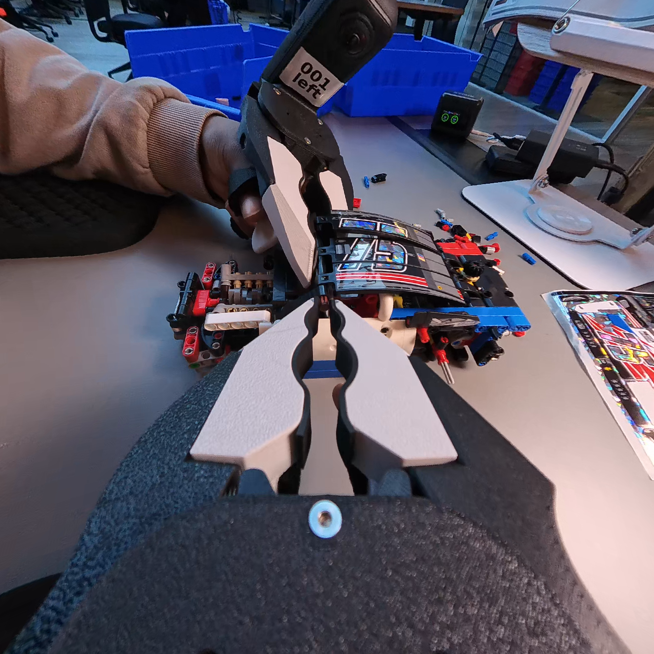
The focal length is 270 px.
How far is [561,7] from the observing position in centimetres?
26.2

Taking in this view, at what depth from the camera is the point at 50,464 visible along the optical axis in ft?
0.492

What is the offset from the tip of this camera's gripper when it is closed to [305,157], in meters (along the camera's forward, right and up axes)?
(0.056, -0.016, 0.114)

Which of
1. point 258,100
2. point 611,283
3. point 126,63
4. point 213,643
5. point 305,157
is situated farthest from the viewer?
point 126,63

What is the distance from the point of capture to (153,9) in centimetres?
270.0

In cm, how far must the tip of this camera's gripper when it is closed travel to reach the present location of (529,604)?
12.9

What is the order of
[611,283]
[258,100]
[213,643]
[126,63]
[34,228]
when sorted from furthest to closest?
[126,63] → [611,283] → [34,228] → [258,100] → [213,643]

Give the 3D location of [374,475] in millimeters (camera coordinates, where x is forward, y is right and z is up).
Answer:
(73, 13, -39)

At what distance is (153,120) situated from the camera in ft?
0.810

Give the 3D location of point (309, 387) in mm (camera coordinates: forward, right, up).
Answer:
(191, -12, -42)

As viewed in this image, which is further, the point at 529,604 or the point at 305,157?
the point at 305,157

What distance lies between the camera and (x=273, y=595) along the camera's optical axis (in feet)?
0.135

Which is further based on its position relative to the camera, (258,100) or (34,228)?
(34,228)

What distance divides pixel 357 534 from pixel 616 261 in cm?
43.1

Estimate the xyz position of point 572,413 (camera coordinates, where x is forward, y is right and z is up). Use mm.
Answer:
(194, 174, -61)

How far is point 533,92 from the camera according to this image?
12.210ft

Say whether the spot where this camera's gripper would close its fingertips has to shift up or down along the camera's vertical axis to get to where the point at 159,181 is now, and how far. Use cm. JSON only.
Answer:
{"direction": "up", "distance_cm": 13.0}

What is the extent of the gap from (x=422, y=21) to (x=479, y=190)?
11.082 feet

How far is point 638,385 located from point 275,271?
0.277 metres

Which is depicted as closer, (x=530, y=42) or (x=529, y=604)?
(x=529, y=604)

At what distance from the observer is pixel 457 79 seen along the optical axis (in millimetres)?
570

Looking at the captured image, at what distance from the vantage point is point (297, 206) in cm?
17.1

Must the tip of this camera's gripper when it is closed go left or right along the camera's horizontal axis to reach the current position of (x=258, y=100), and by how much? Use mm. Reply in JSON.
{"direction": "left", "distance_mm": 46}

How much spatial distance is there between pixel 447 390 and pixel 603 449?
186 mm

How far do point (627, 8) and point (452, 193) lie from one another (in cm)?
19.2

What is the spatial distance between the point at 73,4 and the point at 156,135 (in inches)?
270.17

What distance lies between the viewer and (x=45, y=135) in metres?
0.253
